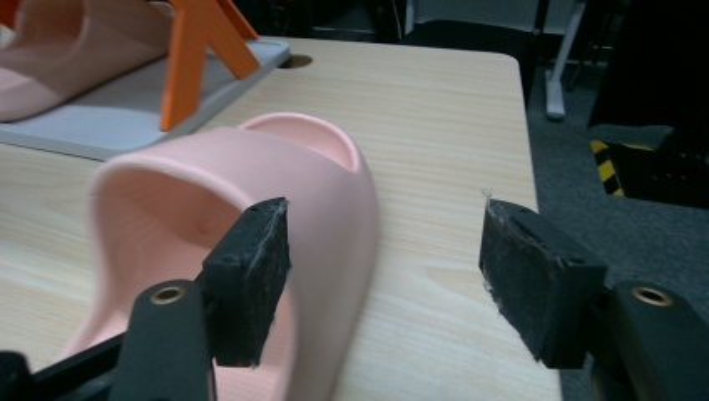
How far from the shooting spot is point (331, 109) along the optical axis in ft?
1.07

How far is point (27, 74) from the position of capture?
0.30 meters

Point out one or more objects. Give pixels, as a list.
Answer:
- slipper [251, 167]

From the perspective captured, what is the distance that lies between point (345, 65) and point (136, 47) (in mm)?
219

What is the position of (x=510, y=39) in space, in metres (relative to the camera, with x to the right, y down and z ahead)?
(0.460, -0.472, 1.060)

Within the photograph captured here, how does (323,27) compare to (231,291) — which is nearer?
(231,291)

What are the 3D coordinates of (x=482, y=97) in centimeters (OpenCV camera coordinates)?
(11.9, -9.5, 33.6)

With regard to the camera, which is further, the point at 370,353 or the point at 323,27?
the point at 323,27

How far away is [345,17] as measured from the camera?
2275mm

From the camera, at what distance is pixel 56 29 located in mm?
363

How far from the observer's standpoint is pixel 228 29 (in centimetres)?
31.3

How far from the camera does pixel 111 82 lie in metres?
0.36

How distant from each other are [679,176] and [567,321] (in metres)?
1.49

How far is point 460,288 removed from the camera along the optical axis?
0.580 ft

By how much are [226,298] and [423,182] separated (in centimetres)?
19.0

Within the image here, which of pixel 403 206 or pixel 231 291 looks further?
pixel 403 206

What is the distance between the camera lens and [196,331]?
0.180ft

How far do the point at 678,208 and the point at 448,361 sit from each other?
54.48 inches
